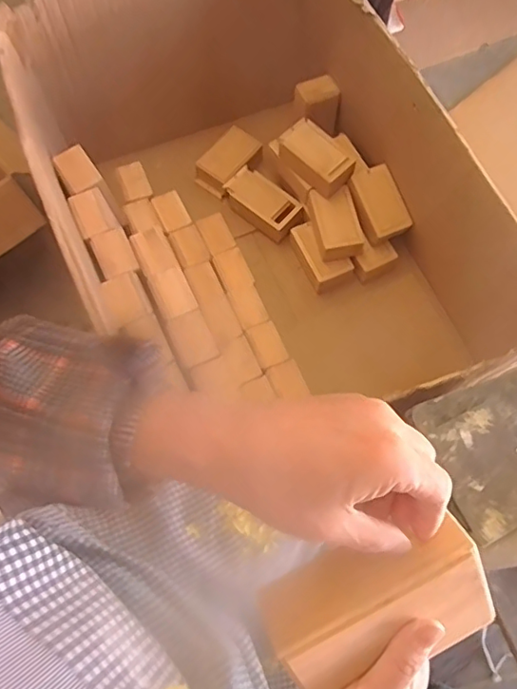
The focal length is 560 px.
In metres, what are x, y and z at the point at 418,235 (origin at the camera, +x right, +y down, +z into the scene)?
(0.299, -0.202, 1.017)

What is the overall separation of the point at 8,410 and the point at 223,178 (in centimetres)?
94.6

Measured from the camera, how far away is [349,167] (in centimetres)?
101.7

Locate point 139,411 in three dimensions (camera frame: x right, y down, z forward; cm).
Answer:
(-5.7, 3.3, 27.3)

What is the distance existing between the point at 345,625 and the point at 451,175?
2.380ft

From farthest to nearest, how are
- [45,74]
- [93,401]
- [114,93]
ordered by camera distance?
[114,93] > [45,74] > [93,401]

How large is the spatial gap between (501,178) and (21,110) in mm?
891

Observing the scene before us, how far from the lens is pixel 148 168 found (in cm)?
123.3

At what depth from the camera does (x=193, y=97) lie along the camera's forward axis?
4.003 ft

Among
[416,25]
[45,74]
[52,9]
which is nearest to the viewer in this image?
[52,9]

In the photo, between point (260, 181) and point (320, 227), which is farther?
point (260, 181)

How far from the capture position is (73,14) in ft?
3.166

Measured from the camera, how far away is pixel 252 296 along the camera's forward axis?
0.920 m

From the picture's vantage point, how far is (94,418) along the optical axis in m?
0.260

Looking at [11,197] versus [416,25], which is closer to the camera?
[11,197]

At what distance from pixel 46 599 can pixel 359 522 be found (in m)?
0.151

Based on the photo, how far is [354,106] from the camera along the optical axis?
3.718 ft

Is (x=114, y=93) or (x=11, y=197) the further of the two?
(x=114, y=93)

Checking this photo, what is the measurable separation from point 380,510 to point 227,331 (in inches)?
24.19

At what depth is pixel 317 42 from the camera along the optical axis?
112.6 cm

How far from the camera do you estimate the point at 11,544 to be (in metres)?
0.249

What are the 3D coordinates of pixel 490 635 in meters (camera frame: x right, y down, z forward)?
(0.356, 0.446, 0.803)

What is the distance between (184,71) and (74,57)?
216 mm
